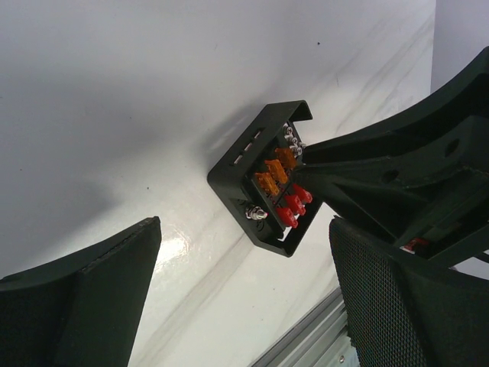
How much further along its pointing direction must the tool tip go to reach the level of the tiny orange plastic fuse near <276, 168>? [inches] 1.8 inches
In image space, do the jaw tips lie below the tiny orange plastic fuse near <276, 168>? yes
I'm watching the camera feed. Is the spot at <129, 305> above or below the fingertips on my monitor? below
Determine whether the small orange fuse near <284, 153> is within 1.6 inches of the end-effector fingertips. no
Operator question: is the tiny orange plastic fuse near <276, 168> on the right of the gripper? yes
